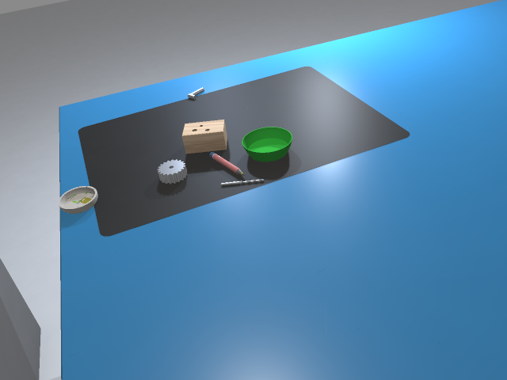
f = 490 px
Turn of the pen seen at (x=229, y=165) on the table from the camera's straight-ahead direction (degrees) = 33
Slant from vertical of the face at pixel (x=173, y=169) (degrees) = 89
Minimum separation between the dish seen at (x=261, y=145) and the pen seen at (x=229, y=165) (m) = 0.03
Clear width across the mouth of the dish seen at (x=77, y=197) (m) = 0.05
